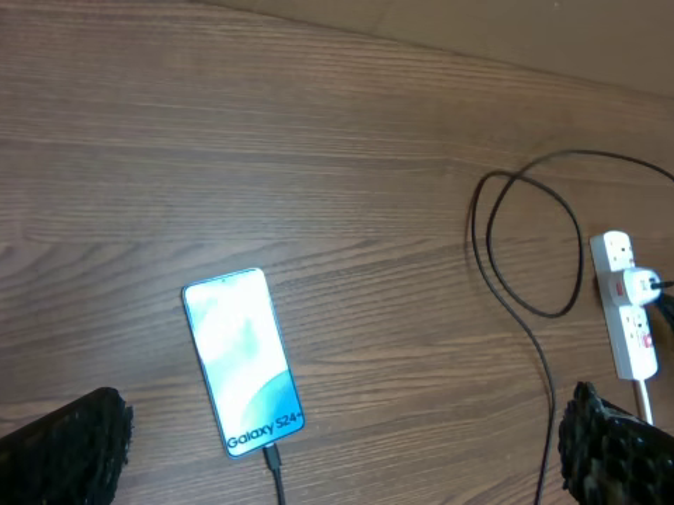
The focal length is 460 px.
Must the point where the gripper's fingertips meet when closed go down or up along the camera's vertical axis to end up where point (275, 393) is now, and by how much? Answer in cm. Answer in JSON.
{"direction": "down", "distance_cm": 9.6}

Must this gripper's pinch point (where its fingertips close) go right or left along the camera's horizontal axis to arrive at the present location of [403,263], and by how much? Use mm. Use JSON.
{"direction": "right", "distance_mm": 73}

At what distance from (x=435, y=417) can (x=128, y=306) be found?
33.2 cm

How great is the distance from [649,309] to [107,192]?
74.6cm

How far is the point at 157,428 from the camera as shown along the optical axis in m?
0.39

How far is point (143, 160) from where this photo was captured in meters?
0.42

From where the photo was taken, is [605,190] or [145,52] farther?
[605,190]

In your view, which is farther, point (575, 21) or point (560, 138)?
point (560, 138)

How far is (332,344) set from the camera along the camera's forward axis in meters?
0.46

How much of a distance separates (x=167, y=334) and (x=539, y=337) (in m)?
0.45

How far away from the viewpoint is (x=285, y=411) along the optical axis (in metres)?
0.42

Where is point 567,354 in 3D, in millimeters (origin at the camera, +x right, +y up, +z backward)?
(306, -135, -590)

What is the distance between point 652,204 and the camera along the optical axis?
0.73 metres

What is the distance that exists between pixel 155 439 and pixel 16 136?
27.9 centimetres

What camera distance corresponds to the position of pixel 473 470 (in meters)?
0.50

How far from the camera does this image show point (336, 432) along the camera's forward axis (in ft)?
1.47

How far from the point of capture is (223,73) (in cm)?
47.2

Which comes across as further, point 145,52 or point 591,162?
point 591,162

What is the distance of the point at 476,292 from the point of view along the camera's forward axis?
1.802 feet

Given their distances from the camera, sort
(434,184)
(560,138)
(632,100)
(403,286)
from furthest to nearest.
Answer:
(632,100) → (560,138) → (434,184) → (403,286)

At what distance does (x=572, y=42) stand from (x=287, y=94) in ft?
1.36

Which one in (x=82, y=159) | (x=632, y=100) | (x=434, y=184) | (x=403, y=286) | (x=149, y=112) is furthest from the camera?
(x=632, y=100)

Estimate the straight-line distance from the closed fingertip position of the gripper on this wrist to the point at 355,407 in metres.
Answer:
0.39

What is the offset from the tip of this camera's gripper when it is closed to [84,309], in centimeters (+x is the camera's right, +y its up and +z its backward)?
(-21.1, -1.3, -28.8)

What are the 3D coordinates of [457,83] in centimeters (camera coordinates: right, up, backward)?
(16.1, 22.6, -60.2)

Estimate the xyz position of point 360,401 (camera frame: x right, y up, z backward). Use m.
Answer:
(0.024, -0.152, -0.463)

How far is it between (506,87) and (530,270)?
0.26 metres
